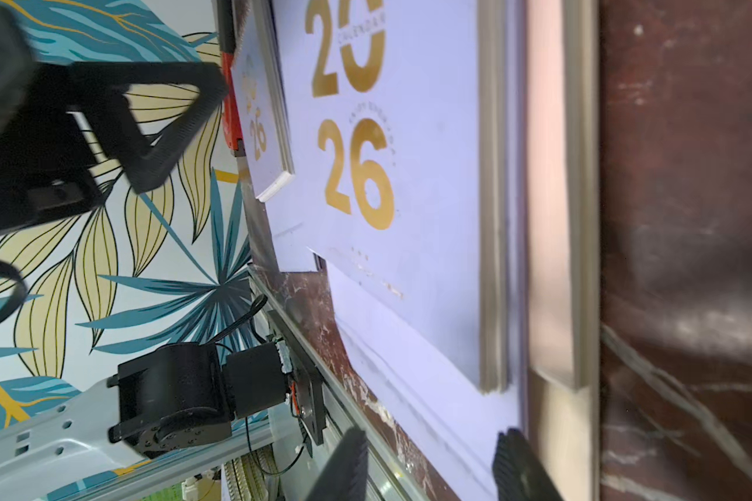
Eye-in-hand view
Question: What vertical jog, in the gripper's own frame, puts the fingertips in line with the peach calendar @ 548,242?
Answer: 0.043 metres up.

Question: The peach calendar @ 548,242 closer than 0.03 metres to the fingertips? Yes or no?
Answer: No.

